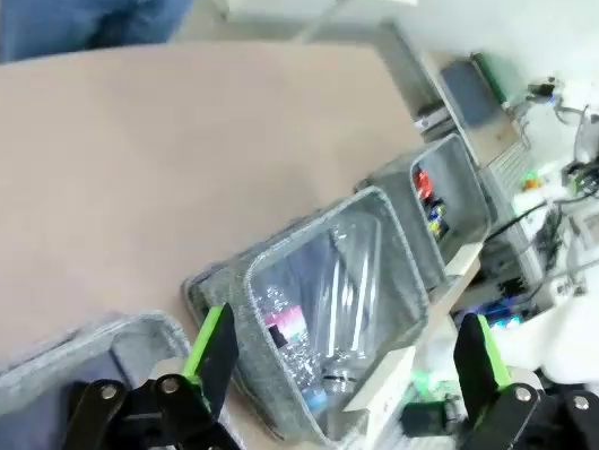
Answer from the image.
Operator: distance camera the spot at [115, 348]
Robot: ~31.6 cm
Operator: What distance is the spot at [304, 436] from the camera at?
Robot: ~38.3 cm
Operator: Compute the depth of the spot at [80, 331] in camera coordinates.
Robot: ~32.5 cm
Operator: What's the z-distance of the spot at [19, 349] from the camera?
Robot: ~27.8 cm
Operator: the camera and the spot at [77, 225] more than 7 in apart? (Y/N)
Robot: Y
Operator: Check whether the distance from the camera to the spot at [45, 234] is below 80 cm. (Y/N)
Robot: Y
